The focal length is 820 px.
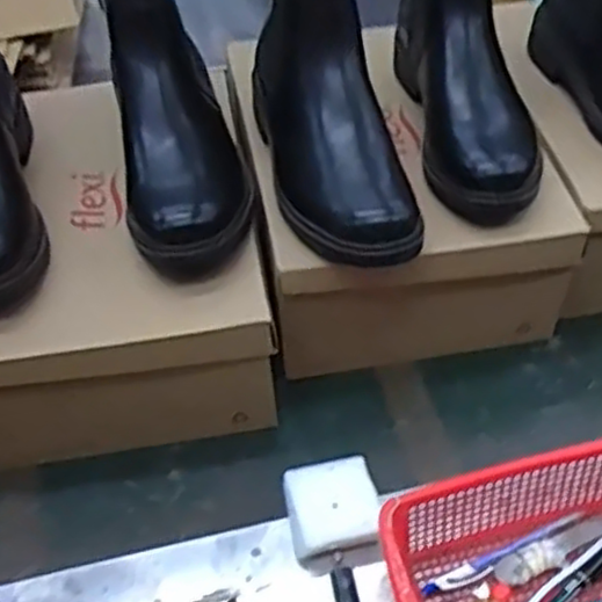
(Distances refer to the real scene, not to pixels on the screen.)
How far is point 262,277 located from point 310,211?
0.066m

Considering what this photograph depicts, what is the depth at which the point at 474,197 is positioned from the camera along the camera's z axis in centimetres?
66.5

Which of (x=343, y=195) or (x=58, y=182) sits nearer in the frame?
(x=343, y=195)

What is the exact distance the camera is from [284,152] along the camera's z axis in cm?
68.8

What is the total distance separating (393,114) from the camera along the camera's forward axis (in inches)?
30.93

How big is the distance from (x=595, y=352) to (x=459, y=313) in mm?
142

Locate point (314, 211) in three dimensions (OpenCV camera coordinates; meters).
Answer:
(0.012, -0.066, 0.652)

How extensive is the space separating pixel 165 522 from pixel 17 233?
24.0 cm

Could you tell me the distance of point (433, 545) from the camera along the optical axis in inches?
22.64

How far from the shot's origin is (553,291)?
27.72 inches

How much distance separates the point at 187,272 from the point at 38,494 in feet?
0.724

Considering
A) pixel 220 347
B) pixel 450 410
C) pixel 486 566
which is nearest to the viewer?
pixel 486 566

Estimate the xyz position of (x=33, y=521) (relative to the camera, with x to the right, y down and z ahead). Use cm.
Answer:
(-21.2, 17.5, 64.4)

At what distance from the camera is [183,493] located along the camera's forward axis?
2.149ft

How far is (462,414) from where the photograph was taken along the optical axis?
0.698m

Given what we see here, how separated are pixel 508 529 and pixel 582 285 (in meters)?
0.244

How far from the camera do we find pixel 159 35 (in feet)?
2.160

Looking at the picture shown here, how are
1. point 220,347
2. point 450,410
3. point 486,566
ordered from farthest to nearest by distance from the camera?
point 450,410
point 220,347
point 486,566

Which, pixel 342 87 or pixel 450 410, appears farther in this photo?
pixel 450 410

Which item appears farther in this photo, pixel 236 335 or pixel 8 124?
pixel 8 124

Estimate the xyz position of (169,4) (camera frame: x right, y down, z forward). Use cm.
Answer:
(-9.4, -21.3, 65.1)

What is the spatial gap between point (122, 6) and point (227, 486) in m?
0.369

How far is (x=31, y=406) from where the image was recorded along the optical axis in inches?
24.81
